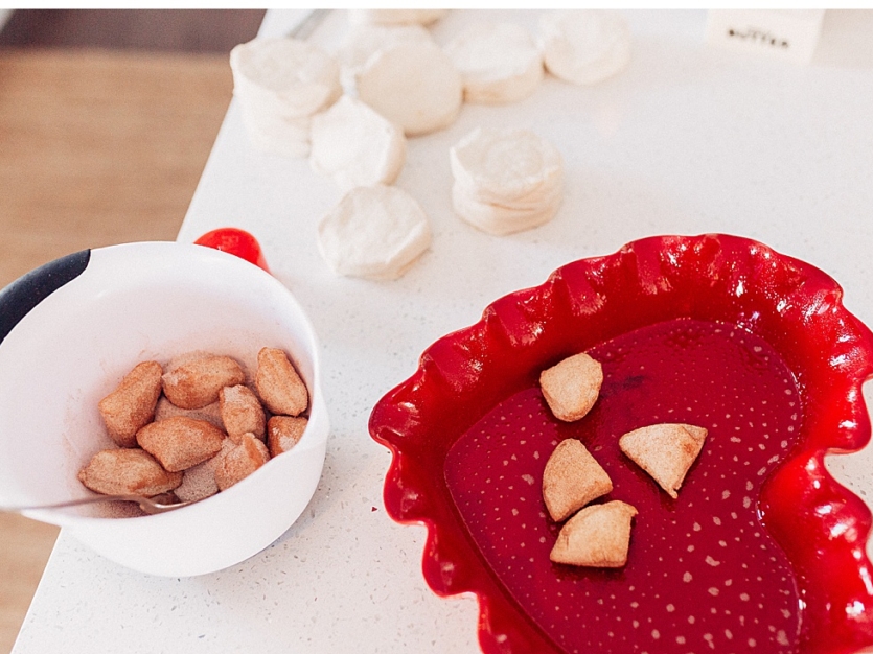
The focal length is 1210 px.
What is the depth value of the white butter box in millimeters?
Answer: 786
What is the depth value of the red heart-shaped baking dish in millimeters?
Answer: 570
